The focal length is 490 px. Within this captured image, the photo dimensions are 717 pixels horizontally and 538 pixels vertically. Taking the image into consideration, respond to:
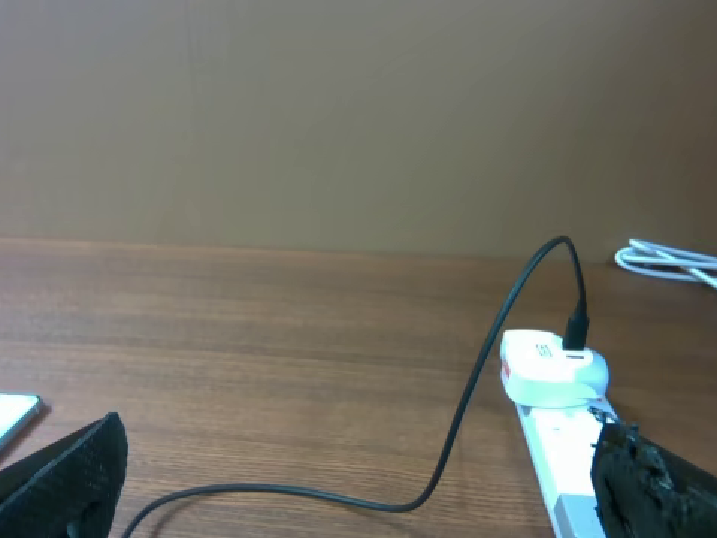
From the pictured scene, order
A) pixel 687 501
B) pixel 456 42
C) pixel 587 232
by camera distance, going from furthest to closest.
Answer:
pixel 587 232, pixel 456 42, pixel 687 501

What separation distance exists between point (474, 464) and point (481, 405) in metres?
0.06

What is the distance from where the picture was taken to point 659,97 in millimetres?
542

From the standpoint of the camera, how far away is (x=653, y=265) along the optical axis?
0.60 meters

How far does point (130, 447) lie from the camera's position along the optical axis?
330 mm

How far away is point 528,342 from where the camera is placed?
0.35m

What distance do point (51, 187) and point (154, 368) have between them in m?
0.36

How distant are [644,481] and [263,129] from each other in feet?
1.85

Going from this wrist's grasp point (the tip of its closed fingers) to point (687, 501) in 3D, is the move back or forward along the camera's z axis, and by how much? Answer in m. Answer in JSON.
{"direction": "back", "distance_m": 0.027}

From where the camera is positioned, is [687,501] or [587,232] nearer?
[687,501]

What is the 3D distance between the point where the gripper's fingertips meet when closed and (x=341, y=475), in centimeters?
24.0

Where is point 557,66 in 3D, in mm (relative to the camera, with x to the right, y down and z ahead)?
(222, -224, 532)

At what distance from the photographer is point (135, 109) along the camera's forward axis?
0.57 m

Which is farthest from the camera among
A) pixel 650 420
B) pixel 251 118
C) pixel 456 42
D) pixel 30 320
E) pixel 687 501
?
pixel 251 118

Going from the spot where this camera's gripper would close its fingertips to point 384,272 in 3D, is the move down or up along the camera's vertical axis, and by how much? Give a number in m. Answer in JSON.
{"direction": "up", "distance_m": 0.030}

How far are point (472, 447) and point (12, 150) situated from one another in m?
0.64

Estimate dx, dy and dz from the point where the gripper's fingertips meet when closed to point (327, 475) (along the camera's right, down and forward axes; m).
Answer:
(-0.020, 0.099, 0.218)

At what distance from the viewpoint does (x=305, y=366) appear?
415mm

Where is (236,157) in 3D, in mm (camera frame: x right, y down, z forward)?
(-149, -137, 595)

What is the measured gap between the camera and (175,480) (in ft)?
1.01

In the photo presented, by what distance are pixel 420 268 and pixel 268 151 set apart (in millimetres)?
234

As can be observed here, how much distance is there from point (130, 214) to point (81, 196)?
2.57 inches

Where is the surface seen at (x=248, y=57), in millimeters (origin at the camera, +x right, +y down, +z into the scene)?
(-123, -238, 544)

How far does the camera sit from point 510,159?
0.58m

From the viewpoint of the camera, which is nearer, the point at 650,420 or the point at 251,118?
the point at 650,420

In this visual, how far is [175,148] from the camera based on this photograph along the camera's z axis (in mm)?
594

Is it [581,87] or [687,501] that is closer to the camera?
[687,501]
